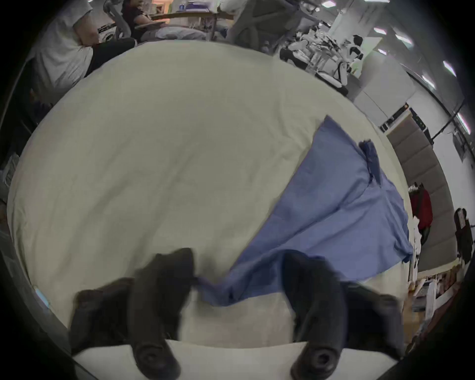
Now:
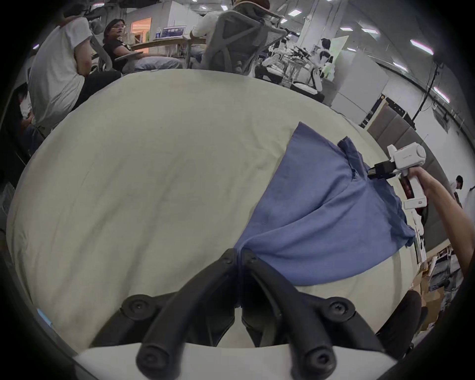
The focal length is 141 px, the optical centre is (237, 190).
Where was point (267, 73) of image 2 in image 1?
[292, 57]
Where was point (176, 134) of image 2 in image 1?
[196, 109]
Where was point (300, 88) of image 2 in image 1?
[324, 78]
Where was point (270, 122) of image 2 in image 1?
[297, 109]
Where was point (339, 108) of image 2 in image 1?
[362, 107]
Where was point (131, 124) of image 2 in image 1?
[145, 93]
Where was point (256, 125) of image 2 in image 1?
[283, 111]
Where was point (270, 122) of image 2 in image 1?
[297, 110]
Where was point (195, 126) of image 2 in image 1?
[218, 102]
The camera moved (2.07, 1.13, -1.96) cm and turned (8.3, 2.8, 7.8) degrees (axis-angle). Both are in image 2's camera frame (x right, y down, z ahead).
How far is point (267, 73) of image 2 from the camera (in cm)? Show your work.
In image 1: (292, 57)
Lens distortion: too large to triangulate
Depth by eye: about 251.6 cm
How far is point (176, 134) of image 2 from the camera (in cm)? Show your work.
In image 1: (196, 109)
Lens distortion: too large to triangulate
Depth by eye: about 24.6 cm
